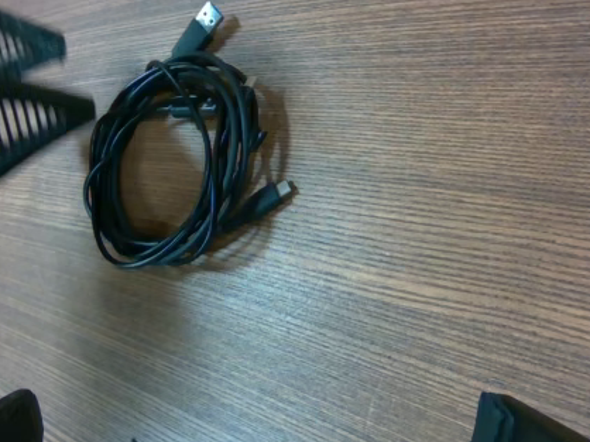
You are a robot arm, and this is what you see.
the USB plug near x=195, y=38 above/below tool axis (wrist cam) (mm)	up 71
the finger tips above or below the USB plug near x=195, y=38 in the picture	below
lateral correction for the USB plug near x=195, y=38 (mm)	left 42
